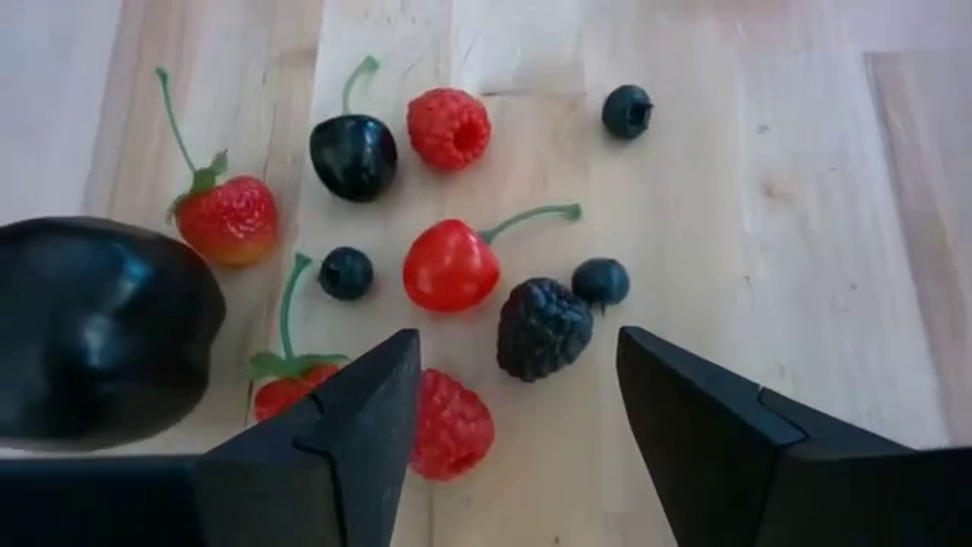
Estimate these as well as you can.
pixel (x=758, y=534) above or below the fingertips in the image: below
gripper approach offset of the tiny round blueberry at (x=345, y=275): 33 mm
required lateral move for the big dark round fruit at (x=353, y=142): left
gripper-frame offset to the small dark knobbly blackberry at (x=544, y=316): right 4 mm, then up 3 mm, then forward 15 mm
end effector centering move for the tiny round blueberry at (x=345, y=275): left 49 mm, then up 6 mm
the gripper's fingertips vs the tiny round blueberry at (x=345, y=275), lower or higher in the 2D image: lower
